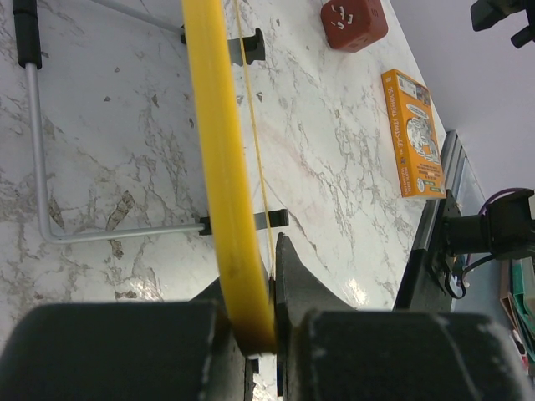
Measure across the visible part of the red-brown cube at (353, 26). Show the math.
True span ≈ 7.9 cm
Edges: (323, 26), (387, 26)
Span in the image = 387 − 323 = 64 px
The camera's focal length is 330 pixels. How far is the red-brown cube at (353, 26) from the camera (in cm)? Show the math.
Depth = focal length × true span / span in the image = 330 × 7.9 / 64 = 40.7 cm
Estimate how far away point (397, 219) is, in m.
0.460
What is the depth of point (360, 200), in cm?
39.9
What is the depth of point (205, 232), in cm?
23.5
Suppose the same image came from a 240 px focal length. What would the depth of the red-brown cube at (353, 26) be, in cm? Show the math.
Depth = focal length × true span / span in the image = 240 × 7.9 / 64 = 29.6 cm
